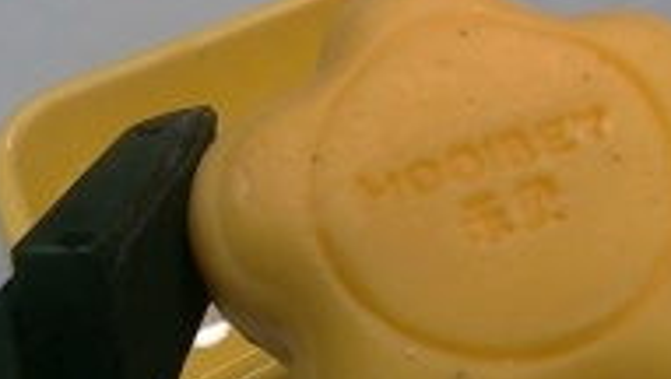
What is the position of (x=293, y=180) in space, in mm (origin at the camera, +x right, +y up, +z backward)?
(-4, 1, -71)

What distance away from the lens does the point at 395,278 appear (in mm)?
68

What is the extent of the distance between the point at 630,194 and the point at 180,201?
1.74 inches

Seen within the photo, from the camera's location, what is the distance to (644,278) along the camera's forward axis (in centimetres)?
6.6

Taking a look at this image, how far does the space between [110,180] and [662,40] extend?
0.190 ft

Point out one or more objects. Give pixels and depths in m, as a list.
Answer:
- flower-shaped orange soap bar [493, 250]: 0.067 m
- yellow soap dish [100, 117]: 0.190 m

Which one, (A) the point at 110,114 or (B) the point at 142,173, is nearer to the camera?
(B) the point at 142,173

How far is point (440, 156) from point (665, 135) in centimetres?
2.2

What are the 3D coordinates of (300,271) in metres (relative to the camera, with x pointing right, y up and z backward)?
(-0.003, -0.007, -0.070)

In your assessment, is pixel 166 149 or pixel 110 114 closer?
pixel 166 149

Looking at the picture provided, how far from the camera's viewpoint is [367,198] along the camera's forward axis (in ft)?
0.228

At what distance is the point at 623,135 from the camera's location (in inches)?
2.72

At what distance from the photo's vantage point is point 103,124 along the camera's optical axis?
7.52 inches

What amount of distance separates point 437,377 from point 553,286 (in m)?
0.013

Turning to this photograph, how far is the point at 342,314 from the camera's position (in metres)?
0.068

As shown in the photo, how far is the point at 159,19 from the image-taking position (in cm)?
24.4

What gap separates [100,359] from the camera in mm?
69
